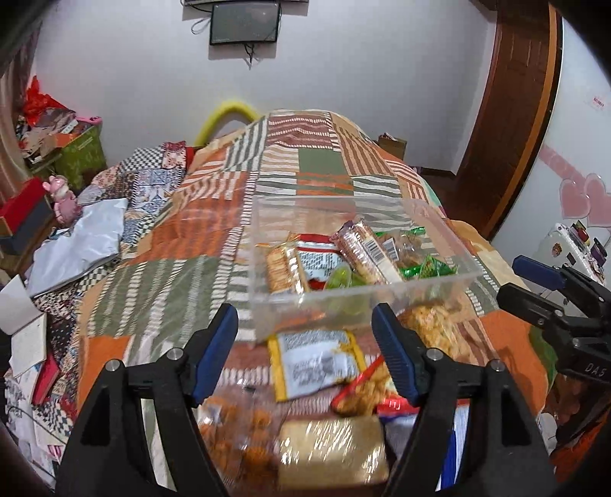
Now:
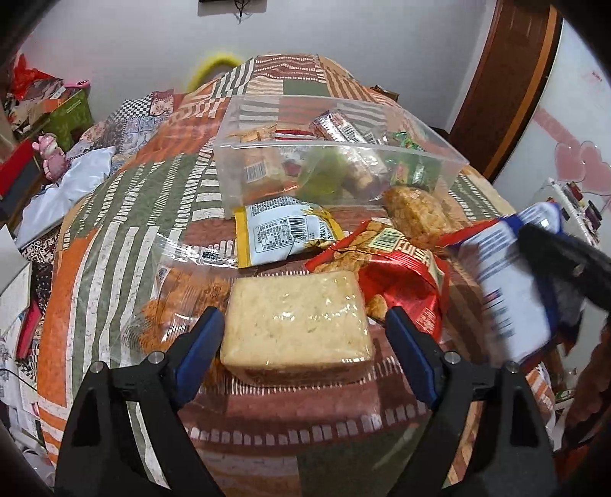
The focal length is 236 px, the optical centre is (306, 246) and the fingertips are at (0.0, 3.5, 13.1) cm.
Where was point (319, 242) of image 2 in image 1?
[346, 379]
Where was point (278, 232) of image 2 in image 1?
[311, 371]
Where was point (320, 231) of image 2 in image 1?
[347, 369]
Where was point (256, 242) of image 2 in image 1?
[292, 379]
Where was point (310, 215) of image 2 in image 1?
[338, 354]
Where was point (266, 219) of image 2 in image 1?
[299, 357]
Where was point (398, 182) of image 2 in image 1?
[416, 300]
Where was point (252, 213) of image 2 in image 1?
[285, 346]
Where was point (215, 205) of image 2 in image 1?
[245, 325]
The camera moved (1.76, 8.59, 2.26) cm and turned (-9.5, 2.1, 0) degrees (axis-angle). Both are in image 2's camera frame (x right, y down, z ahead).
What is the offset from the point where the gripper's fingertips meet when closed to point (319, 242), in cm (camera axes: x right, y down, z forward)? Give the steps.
Same point in image 1: (346, 379)
Lens distortion: too large to triangulate
Depth ≈ 17.4 cm
Right of the camera = (x - centre x) · depth / focal length = (319 - 306) · 17.4 / 236 = 1.0 cm
Down from the camera = (y - centre y) · depth / focal length = (242 - 246) · 17.4 / 236 = -0.3 cm
Offset = (right, down, depth) - fingertips = (1.0, -0.3, 17.4) - (0.0, 3.5, 13.1) = (1.0, -3.8, 4.3) cm
Between the fingers? no
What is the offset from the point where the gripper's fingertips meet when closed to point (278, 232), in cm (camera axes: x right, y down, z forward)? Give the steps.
Same point in image 1: (311, 371)
Lens distortion: too large to triangulate
Depth ≈ 17.5 cm
Right of the camera = (x - centre x) · depth / focal length = (278 - 306) · 17.5 / 236 = -2.1 cm
Down from the camera = (y - centre y) · depth / focal length = (232 - 246) · 17.5 / 236 = -1.0 cm
Offset = (right, down, depth) - fingertips = (-2.1, -1.0, 17.5) - (0.0, 3.5, 13.1) = (-2.1, -4.5, 4.4) cm
Between the fingers? no
